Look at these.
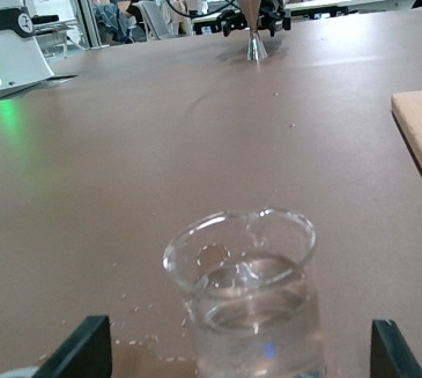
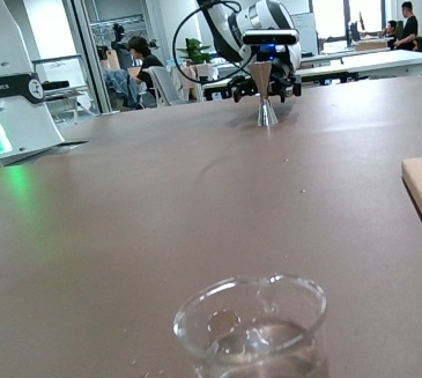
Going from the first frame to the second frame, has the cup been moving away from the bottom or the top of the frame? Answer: The top
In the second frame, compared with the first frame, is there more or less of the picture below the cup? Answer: Less
